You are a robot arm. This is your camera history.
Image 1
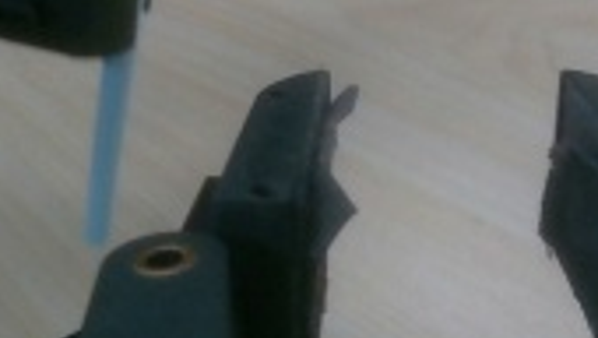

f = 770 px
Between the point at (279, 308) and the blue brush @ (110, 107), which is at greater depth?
the blue brush @ (110, 107)

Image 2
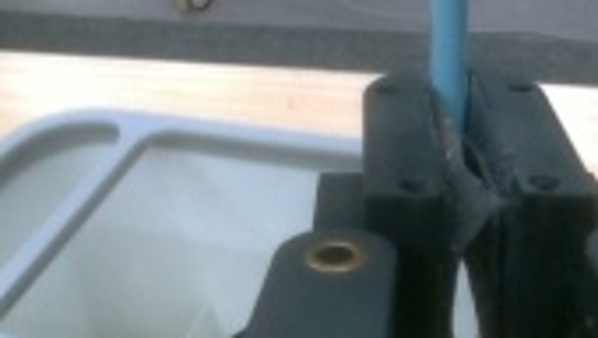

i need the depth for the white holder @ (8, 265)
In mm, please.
172 mm

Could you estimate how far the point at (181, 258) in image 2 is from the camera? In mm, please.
229 mm

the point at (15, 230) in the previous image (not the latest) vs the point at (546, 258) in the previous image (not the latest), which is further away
the point at (15, 230) in the previous image (not the latest)

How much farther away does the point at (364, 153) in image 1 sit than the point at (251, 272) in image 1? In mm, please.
173 mm

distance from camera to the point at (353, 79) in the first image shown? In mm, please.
273 mm

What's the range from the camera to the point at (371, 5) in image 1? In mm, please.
296 mm

